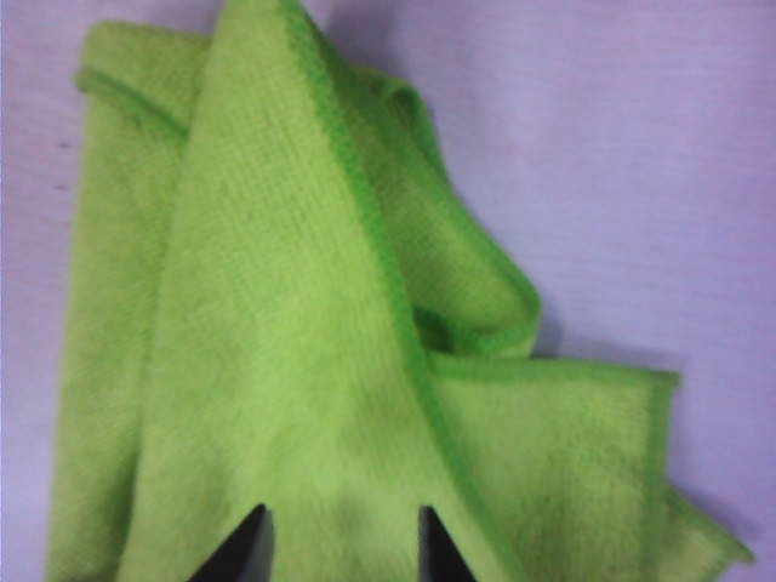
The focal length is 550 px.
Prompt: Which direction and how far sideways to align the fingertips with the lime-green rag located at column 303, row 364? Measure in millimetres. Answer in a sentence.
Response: In the left-right direction, the lime-green rag located at column 303, row 364 is displaced from the claw by 15 millimeters to the left.

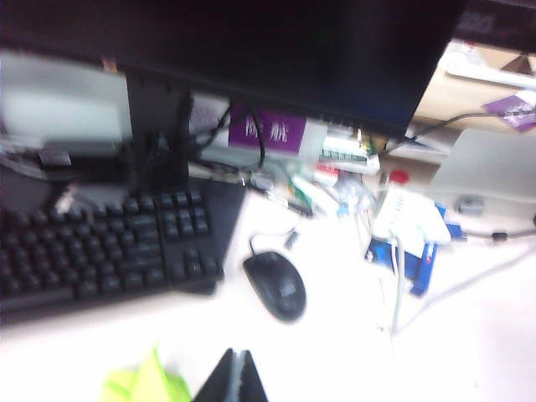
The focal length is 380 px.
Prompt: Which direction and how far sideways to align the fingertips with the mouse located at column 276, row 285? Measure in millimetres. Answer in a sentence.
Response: In the left-right direction, the mouse located at column 276, row 285 is displaced from the claw by 8 millimeters to the right.

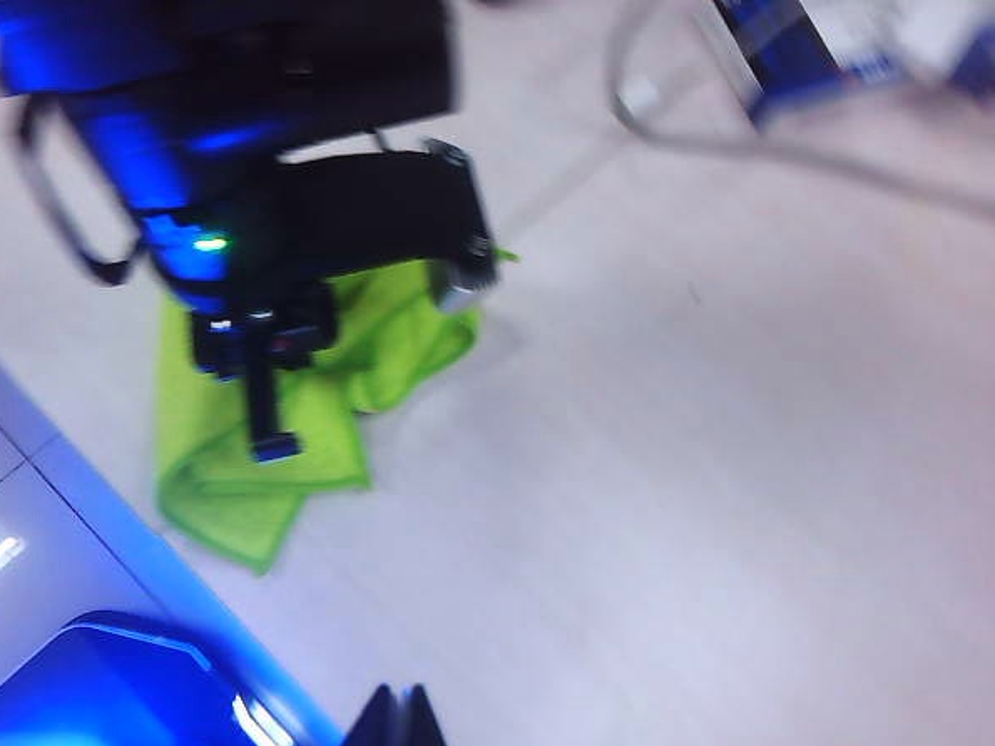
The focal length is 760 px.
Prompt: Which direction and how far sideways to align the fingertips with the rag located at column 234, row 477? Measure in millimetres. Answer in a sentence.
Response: In the left-right direction, the rag located at column 234, row 477 is displaced from the claw by 107 millimeters to the left.

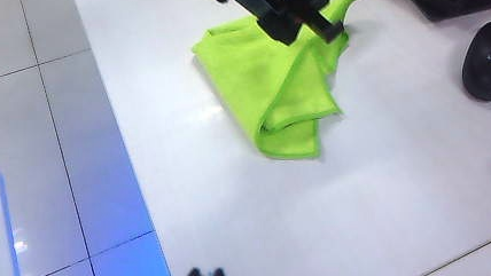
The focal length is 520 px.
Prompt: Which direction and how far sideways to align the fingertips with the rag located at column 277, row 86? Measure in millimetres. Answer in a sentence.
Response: In the left-right direction, the rag located at column 277, row 86 is displaced from the claw by 24 millimeters to the right.

